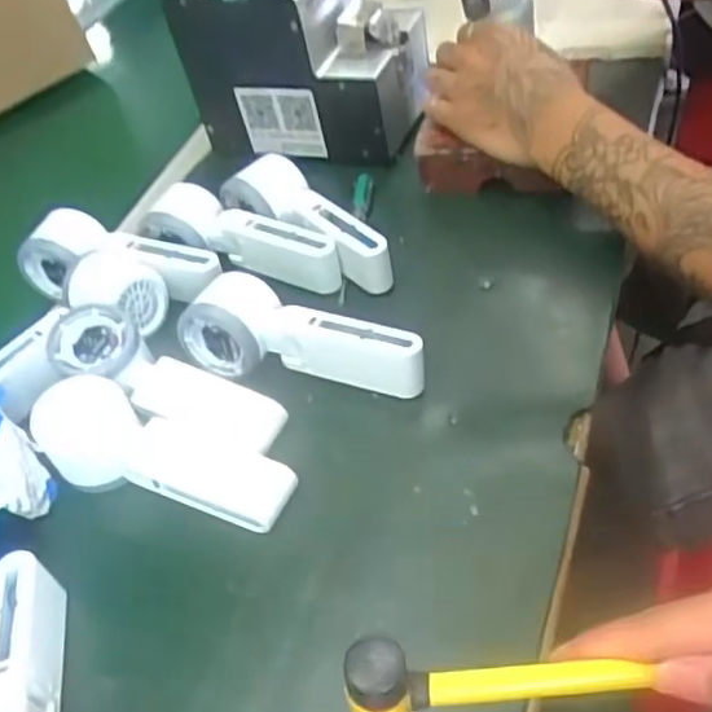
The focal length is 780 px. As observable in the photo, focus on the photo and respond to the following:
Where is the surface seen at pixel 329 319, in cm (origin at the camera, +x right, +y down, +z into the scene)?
(-1.6, -2.1, 51.5)

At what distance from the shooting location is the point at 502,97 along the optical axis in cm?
60.1

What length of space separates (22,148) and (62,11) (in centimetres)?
15.6

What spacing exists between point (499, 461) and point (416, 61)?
432mm

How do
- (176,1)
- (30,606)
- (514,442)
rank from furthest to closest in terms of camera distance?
(176,1), (514,442), (30,606)

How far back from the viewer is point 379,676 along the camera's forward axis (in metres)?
0.27

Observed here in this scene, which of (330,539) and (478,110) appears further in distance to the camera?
(478,110)

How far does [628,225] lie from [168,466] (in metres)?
0.34

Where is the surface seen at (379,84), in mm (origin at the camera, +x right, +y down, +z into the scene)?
(23, -223, 696)

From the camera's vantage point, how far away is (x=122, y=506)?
48.6cm

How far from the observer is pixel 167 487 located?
47.3cm

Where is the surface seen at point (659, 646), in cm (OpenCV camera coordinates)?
(11.8, 11.3, 28.3)

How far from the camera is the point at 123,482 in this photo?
491 mm

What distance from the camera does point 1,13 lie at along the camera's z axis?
0.93 metres

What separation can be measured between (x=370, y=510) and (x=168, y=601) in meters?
0.13

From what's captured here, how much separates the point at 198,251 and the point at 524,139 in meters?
0.26

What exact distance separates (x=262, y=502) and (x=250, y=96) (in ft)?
1.35

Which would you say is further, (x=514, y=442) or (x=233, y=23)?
(x=233, y=23)

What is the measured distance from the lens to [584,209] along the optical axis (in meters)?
0.60

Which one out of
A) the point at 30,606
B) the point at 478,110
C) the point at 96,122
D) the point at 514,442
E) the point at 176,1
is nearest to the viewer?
the point at 30,606

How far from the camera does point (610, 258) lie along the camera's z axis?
0.59 m

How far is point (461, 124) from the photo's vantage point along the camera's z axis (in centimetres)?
64.2

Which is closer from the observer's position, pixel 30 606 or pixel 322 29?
pixel 30 606
